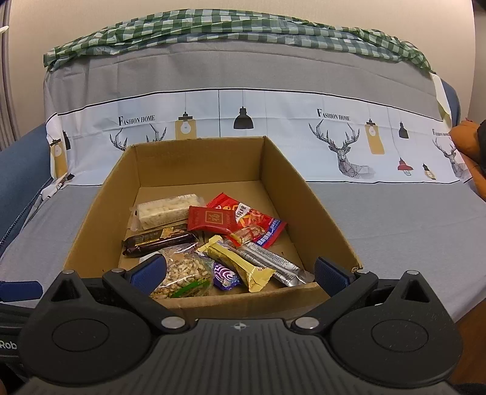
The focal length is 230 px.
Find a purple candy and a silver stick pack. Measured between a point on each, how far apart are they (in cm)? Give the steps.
Purple candy: pixel (226, 276), depth ≈ 26.3 cm
Silver stick pack: pixel (270, 261), depth ≈ 28.6 cm
Gap in the image plane ≈ 5.7 cm
Depth gap = 28.6 - 26.3 = 2.3 cm
Straight-line distance = sqrt(gap in the image plane^2 + depth gap^2) = sqrt(5.7^2 + 2.3^2) = 6.1 cm
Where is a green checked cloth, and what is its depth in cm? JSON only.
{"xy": [231, 30], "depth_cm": 54.6}
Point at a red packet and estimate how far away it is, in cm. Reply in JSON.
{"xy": [211, 219], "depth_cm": 35.1}
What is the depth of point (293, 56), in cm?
60.7
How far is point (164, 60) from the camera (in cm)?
55.5
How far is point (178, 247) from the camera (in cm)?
31.4
